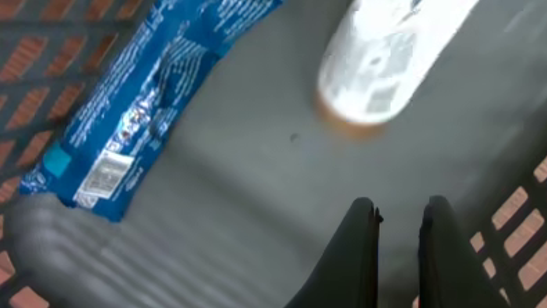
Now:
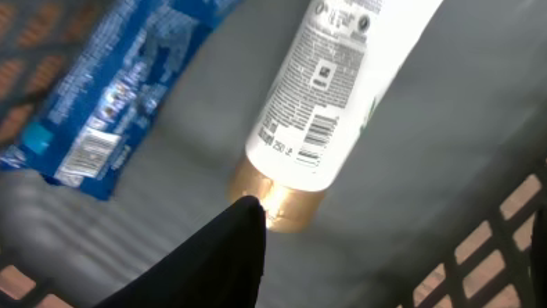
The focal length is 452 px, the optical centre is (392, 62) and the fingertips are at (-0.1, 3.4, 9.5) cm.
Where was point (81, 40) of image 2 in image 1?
[99, 70]
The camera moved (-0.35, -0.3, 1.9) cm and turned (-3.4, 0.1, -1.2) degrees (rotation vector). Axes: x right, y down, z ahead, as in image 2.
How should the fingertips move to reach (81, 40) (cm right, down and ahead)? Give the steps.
Same point in image 1: (99, 70)
Lens distortion: small
Corrected for the turn = (99, 70) rotated by (3.4, -0.1, 1.2) degrees = (98, 37)
Shift in x = 98 - 81 = 17 px
Pixels from centre = 98 - 392 = -294 px
Depth = (focal length * move right - pixels from centre * move ahead) / shift = (452 * (-0.35) - (-294) * 1.9) / 17 = (-158.2 - (-558.6)) / 17 = 400.4 / 17 = 23.6 cm
Right of the camera ≈ -16.5 cm
Down from the camera ≈ -1.2 cm
Offset = (right, down, depth) - fingertips = (-16.5, -1.2, 23.6) - (-0.1, 3.4, 9.5) = (-16.4, -4.6, 14.1) cm
Between the fingers? no
